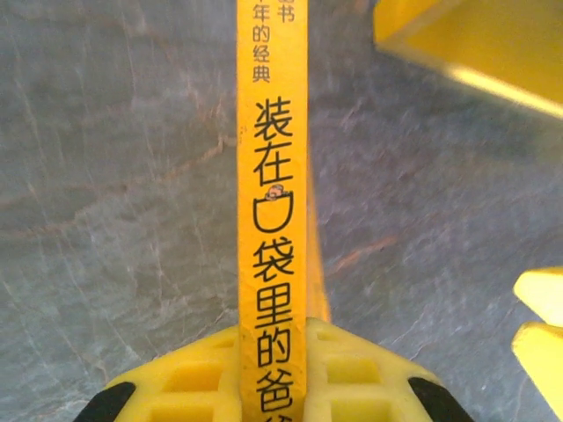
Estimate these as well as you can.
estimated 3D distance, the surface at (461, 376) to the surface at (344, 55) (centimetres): 25.3
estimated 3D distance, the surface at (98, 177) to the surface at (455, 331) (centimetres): 26.5
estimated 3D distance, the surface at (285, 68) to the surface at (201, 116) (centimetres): 13.1
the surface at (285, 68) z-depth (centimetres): 5.9
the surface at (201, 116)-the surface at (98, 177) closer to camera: surface at (98, 177)
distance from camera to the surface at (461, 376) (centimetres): 26.3
